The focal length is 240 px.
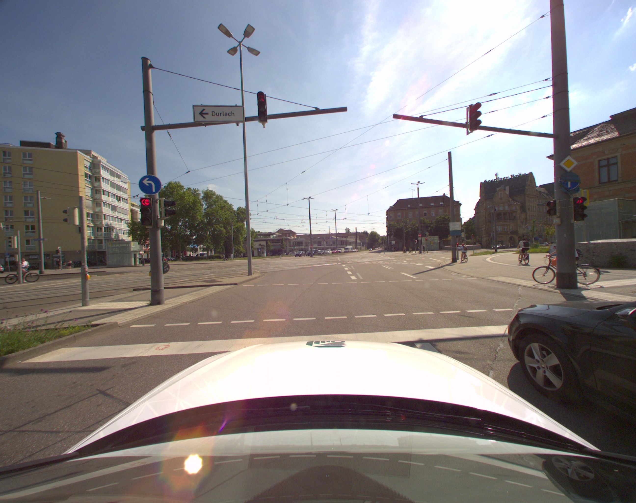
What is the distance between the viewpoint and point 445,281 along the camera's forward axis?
11.2 metres

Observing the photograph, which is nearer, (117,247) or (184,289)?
(184,289)

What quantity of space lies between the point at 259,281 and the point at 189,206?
176ft

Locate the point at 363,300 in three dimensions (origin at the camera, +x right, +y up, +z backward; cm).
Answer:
(124, -151, -724)

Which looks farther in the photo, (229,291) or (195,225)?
(195,225)

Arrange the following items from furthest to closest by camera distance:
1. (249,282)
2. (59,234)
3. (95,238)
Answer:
(95,238) > (59,234) > (249,282)

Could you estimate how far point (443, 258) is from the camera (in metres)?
29.5

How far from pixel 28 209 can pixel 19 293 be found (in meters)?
53.5

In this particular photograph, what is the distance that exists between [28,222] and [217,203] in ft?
115

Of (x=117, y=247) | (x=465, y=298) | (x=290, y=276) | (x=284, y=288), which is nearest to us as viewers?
(x=465, y=298)

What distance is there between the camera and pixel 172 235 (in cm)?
5855

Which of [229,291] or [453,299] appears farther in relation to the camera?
[229,291]

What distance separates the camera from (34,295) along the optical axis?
1069 cm

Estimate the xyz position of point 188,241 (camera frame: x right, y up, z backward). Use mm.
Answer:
(-39980, 2553, -70952)

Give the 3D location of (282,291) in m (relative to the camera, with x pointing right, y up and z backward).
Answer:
(-1.51, -1.57, -9.08)

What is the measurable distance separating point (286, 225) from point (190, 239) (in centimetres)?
4165

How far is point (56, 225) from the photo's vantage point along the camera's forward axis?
46.0 metres

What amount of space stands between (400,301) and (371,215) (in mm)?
23676

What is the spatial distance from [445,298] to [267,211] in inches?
764

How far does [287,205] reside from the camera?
20.9 m

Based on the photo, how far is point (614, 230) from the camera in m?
17.3

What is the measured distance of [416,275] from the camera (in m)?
14.0

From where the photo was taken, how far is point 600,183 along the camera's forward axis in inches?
944
